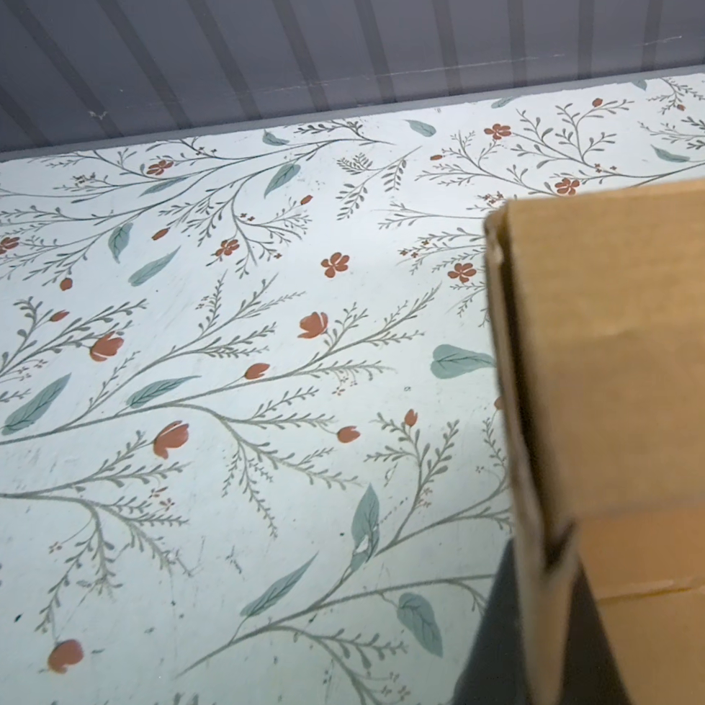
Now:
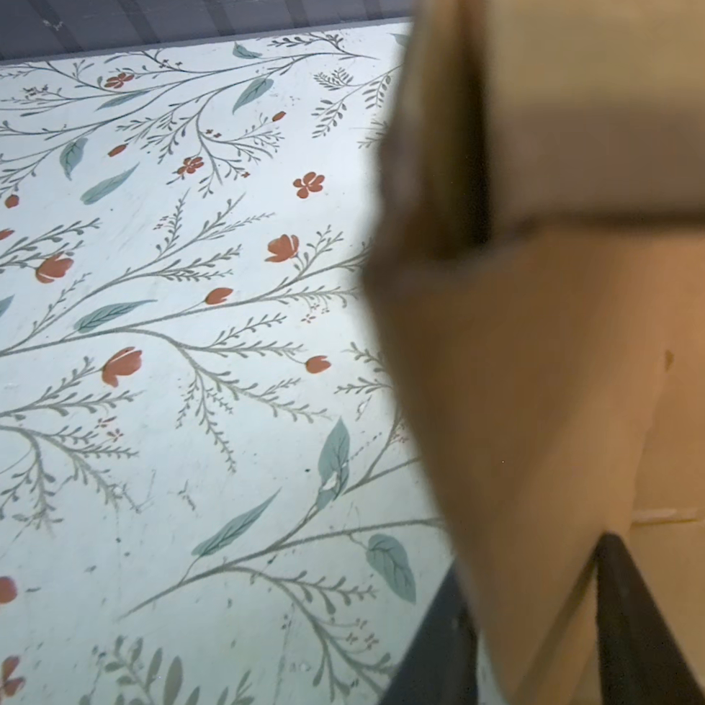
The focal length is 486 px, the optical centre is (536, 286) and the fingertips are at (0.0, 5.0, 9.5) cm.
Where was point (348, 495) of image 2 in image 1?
[379, 556]
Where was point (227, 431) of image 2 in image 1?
[269, 499]
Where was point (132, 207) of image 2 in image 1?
[176, 288]
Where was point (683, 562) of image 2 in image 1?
[682, 629]
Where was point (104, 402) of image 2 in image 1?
[156, 473]
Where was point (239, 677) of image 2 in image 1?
out of view
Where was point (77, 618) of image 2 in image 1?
[138, 677]
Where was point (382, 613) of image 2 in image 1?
[412, 666]
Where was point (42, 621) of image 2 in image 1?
[106, 681]
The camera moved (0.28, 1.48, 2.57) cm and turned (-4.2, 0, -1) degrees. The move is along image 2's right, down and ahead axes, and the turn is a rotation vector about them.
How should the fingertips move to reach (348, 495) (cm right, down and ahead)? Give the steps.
Match in image 1: (379, 556)
Lens distortion: small
Corrected for the turn = (379, 556) rotated by (4.2, 0, 1) degrees = (381, 508)
Shift in x = 381 - 348 = 33 px
Pixels from centre = 381 - 536 = -155 px
Depth = (focal length * move right - pixels from centre * move ahead) / shift = (486 * 0.28 - (-155) * 2.57) / 33 = (136.08 - (-398.35)) / 33 = 534.43 / 33 = 16.2 cm
Right of the camera: about -6.3 cm
Down from the camera: about 6.5 cm
From the fingertips = (right, down, depth) - fingertips = (-6.3, 6.5, 16.2) - (0.0, 5.0, 9.5) = (-6.3, 1.5, 6.7) cm
Would the fingertips close on that exact spot? no
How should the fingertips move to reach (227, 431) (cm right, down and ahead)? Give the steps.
Match in image 1: (269, 499)
Lens distortion: small
Corrected for the turn = (269, 499) rotated by (4.2, 0, 1) degrees = (273, 453)
Shift in x = 273 - 227 = 46 px
Pixels from centre = 273 - 536 = -263 px
Depth = (focal length * move right - pixels from centre * move ahead) / shift = (486 * 0.28 - (-263) * 2.57) / 46 = (136.08 - (-675.91)) / 46 = 811.99 / 46 = 17.7 cm
Right of the camera: about -11.3 cm
Down from the camera: about 5.0 cm
From the fingertips = (right, down, depth) - fingertips = (-11.3, 5.0, 17.7) - (0.0, 5.0, 9.5) = (-11.3, 0.0, 8.2) cm
Would the fingertips close on that exact spot? no
